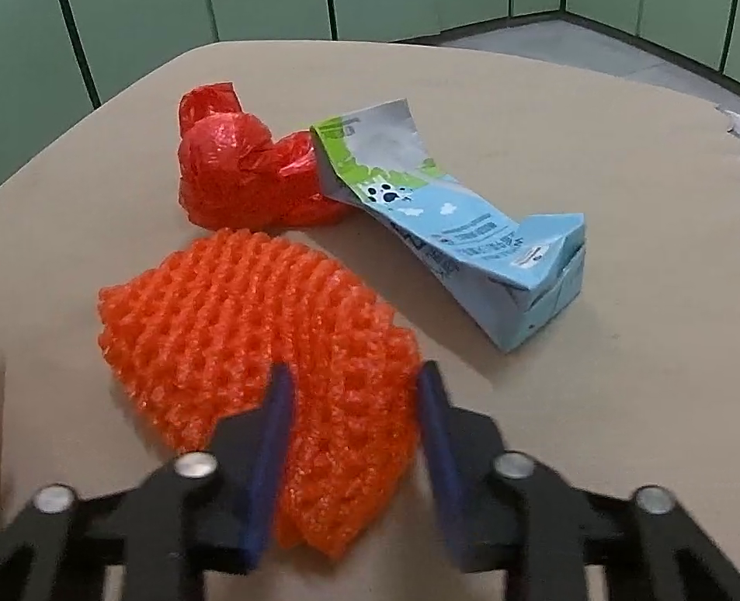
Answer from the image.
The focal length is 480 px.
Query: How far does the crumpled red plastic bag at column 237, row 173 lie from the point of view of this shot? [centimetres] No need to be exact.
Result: 17 centimetres
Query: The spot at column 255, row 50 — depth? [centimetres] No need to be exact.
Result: 39 centimetres
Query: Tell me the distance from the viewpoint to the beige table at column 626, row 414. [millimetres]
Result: 137 millimetres
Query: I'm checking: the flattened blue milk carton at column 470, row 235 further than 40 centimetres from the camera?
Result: No
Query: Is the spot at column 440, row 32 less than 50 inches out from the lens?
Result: No
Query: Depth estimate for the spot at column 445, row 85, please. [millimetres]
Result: 300 millimetres
